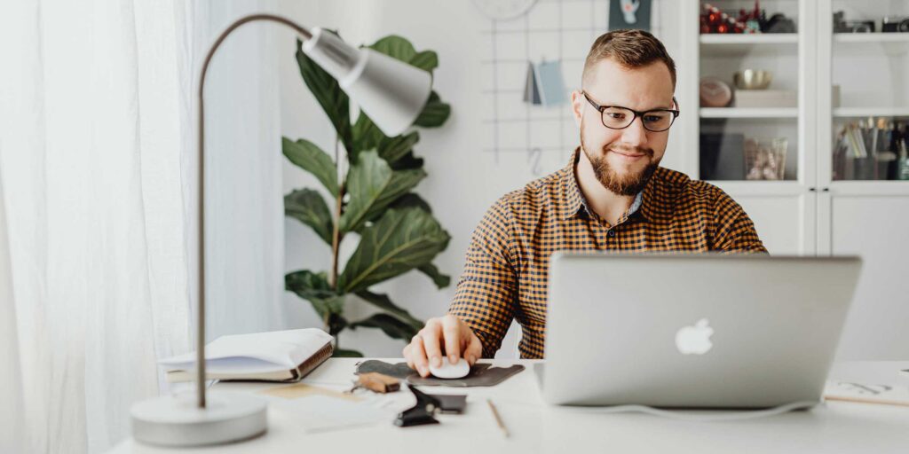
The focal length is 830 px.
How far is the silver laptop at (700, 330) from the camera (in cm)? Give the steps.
Endpoints: (545, 326), (842, 334)
Real size ≈ 34.2 cm
Size in the image = √((842 − 545)² + (334 − 326)²) = 297 px
Depth = focal length × real size ÷ size in the image = 830 × 34.2 ÷ 297 = 95.6 cm
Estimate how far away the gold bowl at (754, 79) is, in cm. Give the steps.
Endpoints: (732, 79), (772, 79)
Real size ≈ 14.6 cm
Size in the image = 772 − 732 = 40 px
Depth = focal length × real size ÷ size in the image = 830 × 14.6 ÷ 40 = 302.9 cm
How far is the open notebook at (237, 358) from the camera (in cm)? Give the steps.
Endpoints: (162, 367), (332, 352)
Real size ≈ 24.9 cm
Size in the image = √((332 − 162)² + (367 − 352)²) = 171 px
Depth = focal length × real size ÷ size in the image = 830 × 24.9 ÷ 171 = 120.9 cm
